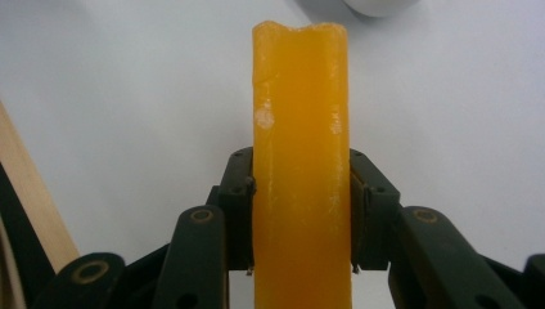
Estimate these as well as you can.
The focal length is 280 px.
The range from the camera to the surface at (54, 122) is 8.3 in.
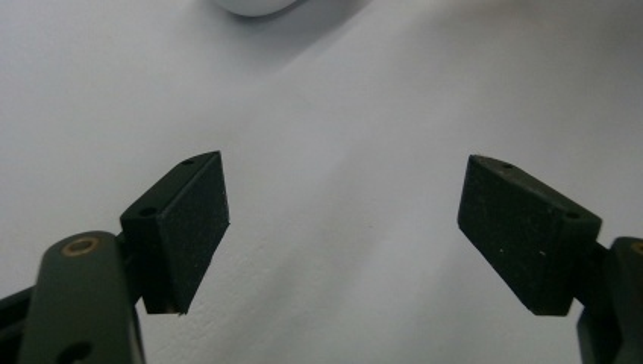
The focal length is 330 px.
The range from the camera to the surface at (526, 278) is 3.2 in.
